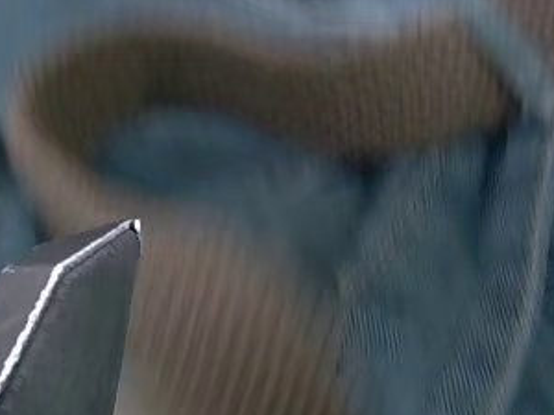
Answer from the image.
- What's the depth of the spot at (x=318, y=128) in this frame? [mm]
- 212 mm
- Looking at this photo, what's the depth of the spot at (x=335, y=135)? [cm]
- 21 cm
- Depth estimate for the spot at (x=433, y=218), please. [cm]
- 20 cm
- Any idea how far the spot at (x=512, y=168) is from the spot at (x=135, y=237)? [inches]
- 6 in
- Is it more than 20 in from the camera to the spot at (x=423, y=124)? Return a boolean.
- False
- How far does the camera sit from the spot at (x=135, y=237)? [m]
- 0.10 m
